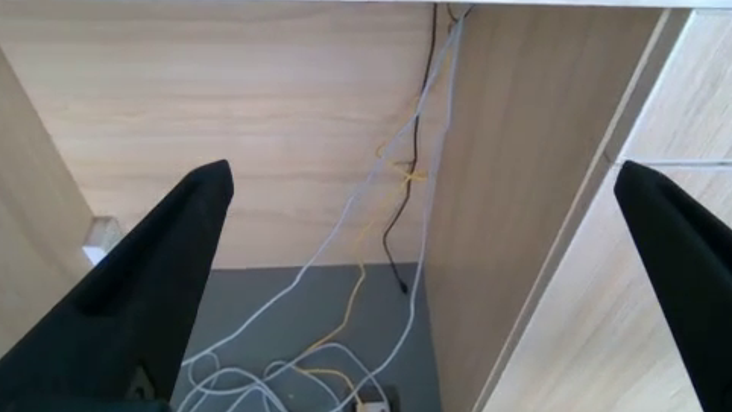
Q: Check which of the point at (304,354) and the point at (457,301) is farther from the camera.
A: The point at (304,354)
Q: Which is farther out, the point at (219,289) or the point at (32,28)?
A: The point at (219,289)
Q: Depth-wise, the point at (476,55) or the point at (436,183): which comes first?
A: The point at (476,55)
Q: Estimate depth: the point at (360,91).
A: 867 mm
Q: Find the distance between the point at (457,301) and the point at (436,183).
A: 255 mm
